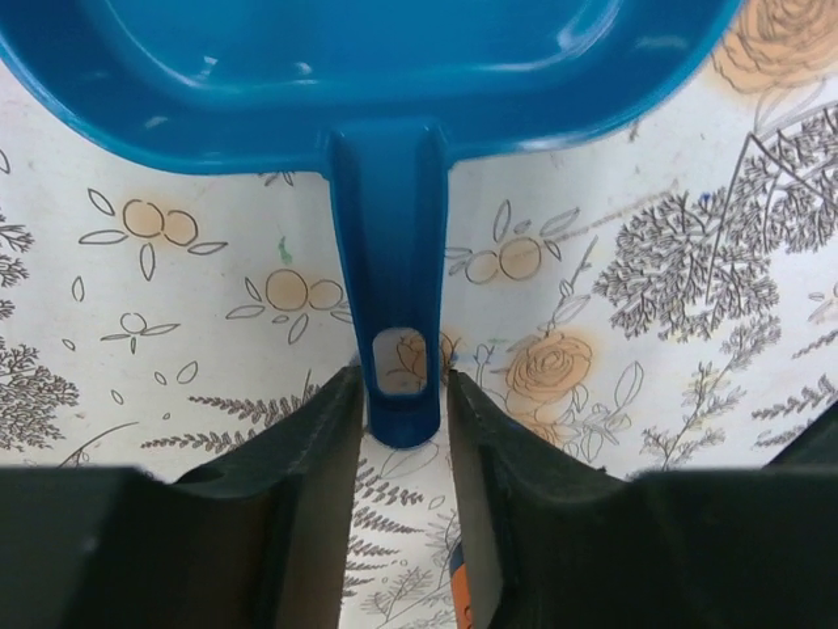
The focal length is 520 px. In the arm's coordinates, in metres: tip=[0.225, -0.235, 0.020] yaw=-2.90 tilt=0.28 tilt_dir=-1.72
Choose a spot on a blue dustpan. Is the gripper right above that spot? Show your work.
Blue dustpan: at (371, 95)
Going straight down, the gripper lands at: (402, 371)
Offset right in the picture ≈ -0.006 m
Offset up in the picture ≈ 0.078 m
Picture right, in the arm's axes = (cos(yaw), sin(yaw)) = (cos(-2.90), sin(-2.90)) = (-0.971, -0.239)
Picture up, in the arm's axes = (-sin(yaw), cos(yaw)) = (0.239, -0.971)
Move = offset right × picture right + offset up × picture up = -0.006 × (-0.971, -0.239) + 0.078 × (0.239, -0.971) = (0.024, -0.074) m
New position = tip + move = (0.225, -0.235) + (0.024, -0.074) = (0.249, -0.309) m
Length of the move = √(0.024² + (-0.074)²) = 0.078 m
Lined up (within 0.02 m)? 0.078 ≥ 0.02, so no
